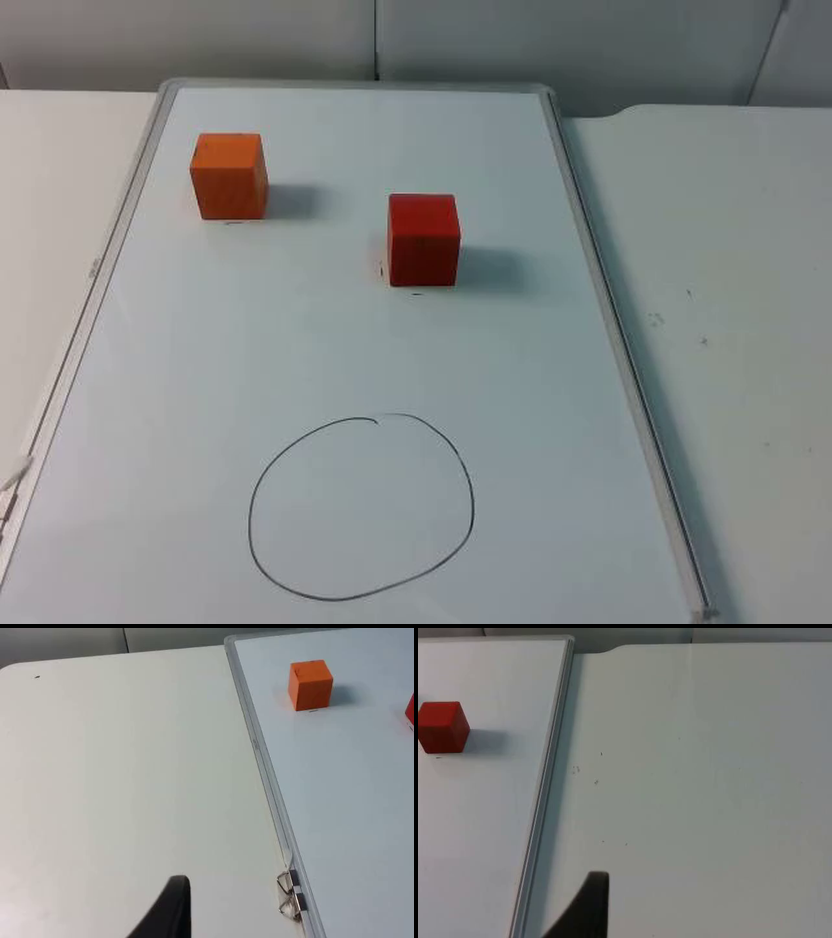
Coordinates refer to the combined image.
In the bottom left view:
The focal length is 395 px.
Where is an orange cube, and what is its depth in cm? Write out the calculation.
Position in the image: (310, 685)
Endpoints: (307, 661), (313, 709)
Span in pixels = sqrt((313 - 307)^2 + (709 - 661)^2) = 48 px
Actual span ≈ 7.1 cm
Distance = focal length * actual span / span in pixels = 395 * 7.1 / 48 = 58.4 cm
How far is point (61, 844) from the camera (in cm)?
47.1
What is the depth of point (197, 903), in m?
0.414
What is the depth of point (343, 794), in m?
0.496
